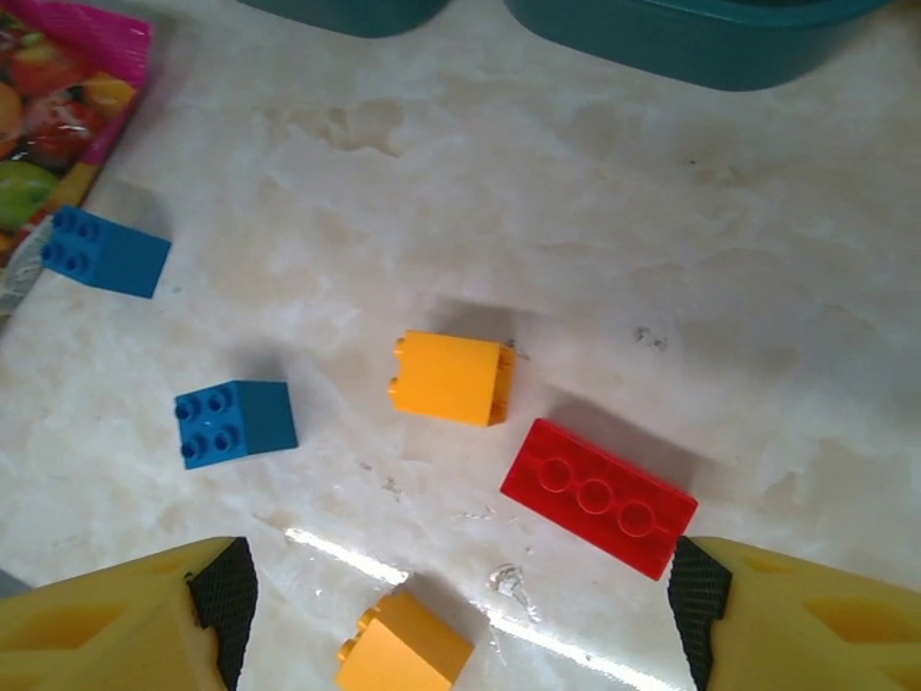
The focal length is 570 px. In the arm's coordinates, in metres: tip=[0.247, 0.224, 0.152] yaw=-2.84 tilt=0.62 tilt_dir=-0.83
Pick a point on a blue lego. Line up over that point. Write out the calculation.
Blue lego: at (107, 255)
Spot straight below the gripper: (558, 480)
Error right in the picture ~ -0.204 m
Error up in the picture ~ 0.097 m
Picture right, in the arm's axes = (cos(yaw), sin(yaw)) = (cos(-2.84), sin(-2.84)) = (-0.955, -0.297)
Picture up, in the arm's axes = (-sin(yaw), cos(yaw)) = (0.297, -0.955)
Move = error right * picture right + error up * picture up = -0.204 * (-0.955, -0.297) + 0.097 * (0.297, -0.955) = (0.224, -0.032) m
Goal = tip + move = (0.247, 0.224) + (0.224, -0.032) = (0.471, 0.192) m
Distance to move = sqrt(0.224**2 + (-0.032)**2) = 0.226 m
Lined up before the move (within 0.02 m)? 0.226 >= 0.02, so no
